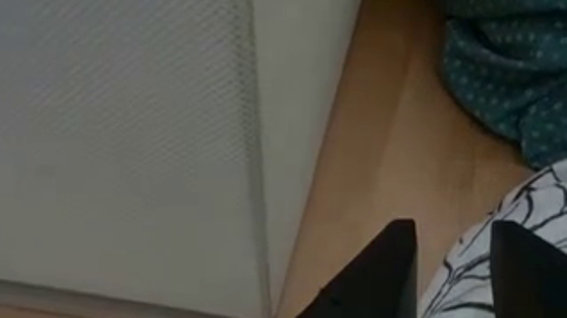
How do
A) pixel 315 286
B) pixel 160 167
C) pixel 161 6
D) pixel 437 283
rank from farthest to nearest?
pixel 315 286
pixel 437 283
pixel 160 167
pixel 161 6

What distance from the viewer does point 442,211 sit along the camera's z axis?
0.239 meters

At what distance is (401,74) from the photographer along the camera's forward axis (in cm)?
30.2

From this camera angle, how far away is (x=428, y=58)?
31.0 centimetres

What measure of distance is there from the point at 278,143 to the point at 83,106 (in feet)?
0.152

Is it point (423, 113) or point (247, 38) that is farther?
point (423, 113)

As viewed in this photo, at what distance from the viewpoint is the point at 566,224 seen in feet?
0.586

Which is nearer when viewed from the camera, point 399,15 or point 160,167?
point 160,167

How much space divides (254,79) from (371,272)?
0.192 feet

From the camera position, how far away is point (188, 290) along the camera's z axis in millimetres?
191

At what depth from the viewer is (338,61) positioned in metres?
0.273

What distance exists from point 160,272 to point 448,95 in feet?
0.560

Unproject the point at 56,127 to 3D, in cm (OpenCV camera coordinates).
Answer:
(-5.2, -0.7, 14.9)

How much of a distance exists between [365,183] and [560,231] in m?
0.092

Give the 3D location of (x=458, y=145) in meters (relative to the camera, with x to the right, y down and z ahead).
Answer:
(0.082, -0.006, 0.264)

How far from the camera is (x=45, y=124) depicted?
0.149 meters

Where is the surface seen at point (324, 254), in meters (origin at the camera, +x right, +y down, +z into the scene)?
(0.017, 0.037, 0.226)

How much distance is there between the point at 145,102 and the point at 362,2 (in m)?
0.241

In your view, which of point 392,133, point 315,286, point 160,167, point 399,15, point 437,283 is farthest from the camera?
point 399,15

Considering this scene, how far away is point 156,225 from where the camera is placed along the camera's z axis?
0.169 metres

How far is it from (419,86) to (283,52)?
0.536ft

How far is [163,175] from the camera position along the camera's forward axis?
0.500 feet

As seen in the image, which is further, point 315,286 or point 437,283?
point 315,286
